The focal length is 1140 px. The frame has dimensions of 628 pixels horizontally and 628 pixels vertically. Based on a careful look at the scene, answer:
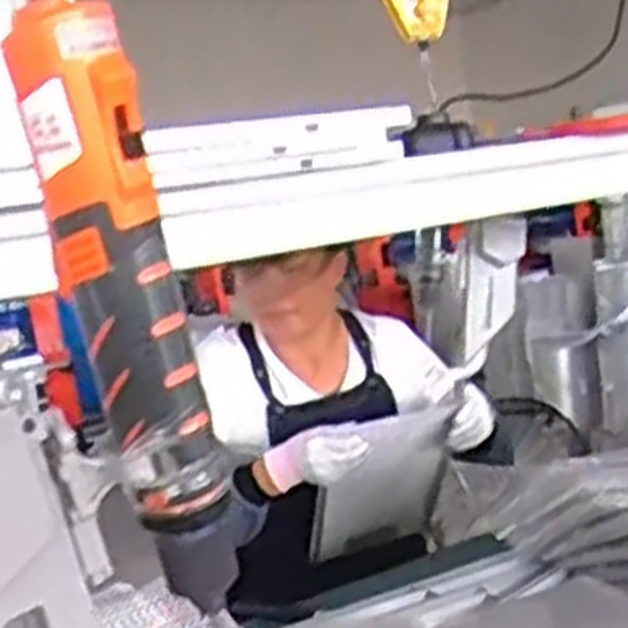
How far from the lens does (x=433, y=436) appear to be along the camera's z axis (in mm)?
1536

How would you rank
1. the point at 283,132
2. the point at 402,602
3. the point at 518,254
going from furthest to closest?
the point at 518,254, the point at 402,602, the point at 283,132

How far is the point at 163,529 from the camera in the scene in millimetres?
411

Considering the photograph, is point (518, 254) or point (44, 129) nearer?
point (44, 129)

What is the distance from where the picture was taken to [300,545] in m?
1.742

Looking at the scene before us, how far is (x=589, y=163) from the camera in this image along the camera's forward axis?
0.787 meters

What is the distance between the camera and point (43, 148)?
14.63 inches

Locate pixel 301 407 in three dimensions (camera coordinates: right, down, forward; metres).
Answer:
(-0.017, 0.136, 1.659)

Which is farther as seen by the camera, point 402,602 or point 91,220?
point 402,602

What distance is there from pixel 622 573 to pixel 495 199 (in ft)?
1.631

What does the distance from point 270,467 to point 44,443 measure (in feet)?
3.774

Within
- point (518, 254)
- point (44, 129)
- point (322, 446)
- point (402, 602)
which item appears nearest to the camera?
point (44, 129)

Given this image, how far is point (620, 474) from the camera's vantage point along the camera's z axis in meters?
1.040

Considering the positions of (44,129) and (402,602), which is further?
(402,602)

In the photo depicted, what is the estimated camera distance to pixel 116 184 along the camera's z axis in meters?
0.370

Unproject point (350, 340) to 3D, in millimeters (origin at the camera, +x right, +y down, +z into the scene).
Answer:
(55, 40, 1707)

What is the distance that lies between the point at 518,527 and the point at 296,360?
0.590 metres

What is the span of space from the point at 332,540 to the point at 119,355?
1.367m

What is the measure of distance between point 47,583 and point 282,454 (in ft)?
3.711

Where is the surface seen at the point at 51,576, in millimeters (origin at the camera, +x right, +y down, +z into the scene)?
(-86, 87, 379)

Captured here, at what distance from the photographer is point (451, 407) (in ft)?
4.882

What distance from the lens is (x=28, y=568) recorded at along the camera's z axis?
36.9 cm

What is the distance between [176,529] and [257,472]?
1.137m
